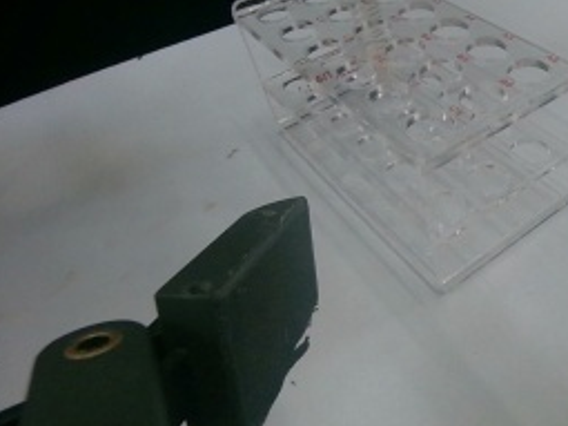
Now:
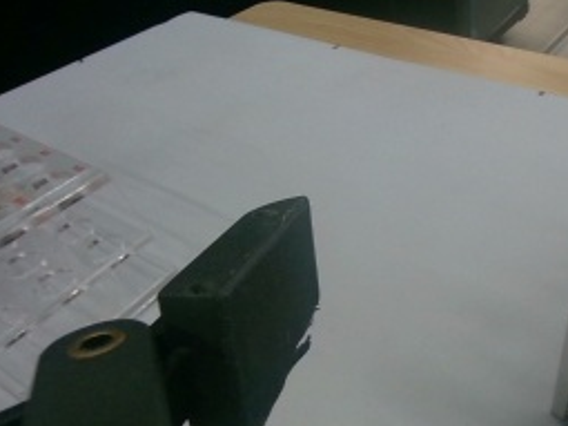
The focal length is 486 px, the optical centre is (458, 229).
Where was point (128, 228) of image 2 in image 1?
[500, 135]
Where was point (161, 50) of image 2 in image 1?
out of view
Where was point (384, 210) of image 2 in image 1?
out of view
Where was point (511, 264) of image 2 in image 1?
out of view
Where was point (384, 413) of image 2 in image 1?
out of view
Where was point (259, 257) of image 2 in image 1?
on the gripper
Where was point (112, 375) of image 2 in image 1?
on the gripper
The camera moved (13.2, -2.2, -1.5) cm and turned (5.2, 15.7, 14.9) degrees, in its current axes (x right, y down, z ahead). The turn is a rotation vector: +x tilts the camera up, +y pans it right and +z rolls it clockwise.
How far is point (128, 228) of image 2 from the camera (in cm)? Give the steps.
In image 1: (500, 135)
Lens distortion: small
Without the rotation = (500, 135) rotated by (-5.2, -15.7, -14.9) degrees = (347, 188)
Parallax in x = 347 - 128 = 219 px
Pixels from centre = 347 - 458 = -111 px
Depth = (focal length × move right - pixels from centre × move ahead) / parallax = (486 × 13.2 - (-111) × (-1.5)) / 219 = (6415.2 - 166.5) / 219 = 6248.7 / 219 = 28.5 cm
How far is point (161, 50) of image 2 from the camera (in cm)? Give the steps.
In image 1: out of view, so can't triangulate
Depth ≈ 44.9 cm
